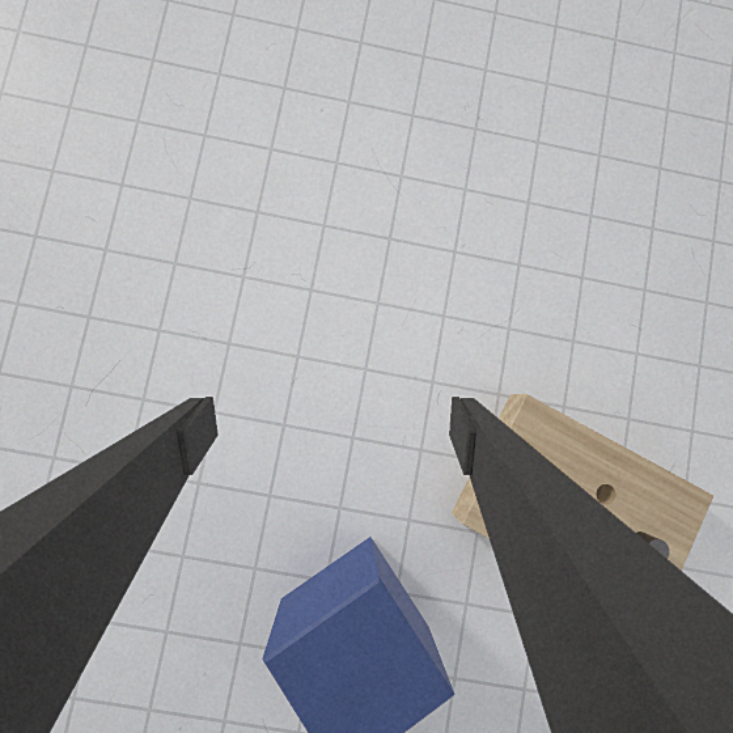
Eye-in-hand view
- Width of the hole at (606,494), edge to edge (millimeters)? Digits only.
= 10
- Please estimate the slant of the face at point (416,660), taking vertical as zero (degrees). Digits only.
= 90
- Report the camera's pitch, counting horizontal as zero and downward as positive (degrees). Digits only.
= 84
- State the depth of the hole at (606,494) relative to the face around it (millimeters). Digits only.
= 13
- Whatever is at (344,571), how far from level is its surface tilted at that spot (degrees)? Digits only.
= 90
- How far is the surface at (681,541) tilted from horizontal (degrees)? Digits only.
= 0
